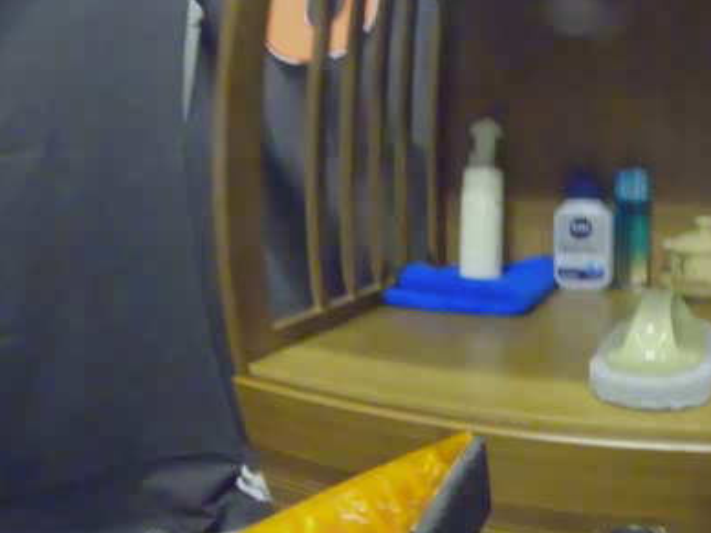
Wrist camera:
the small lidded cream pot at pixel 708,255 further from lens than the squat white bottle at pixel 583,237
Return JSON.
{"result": false}
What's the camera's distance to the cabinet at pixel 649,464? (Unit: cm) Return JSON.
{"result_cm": 26.3}
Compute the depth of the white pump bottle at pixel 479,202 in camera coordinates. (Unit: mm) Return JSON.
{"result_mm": 598}
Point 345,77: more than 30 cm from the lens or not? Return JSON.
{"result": true}
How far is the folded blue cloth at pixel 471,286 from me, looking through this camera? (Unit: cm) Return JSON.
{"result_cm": 52.8}
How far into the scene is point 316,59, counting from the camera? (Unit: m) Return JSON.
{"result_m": 0.464}
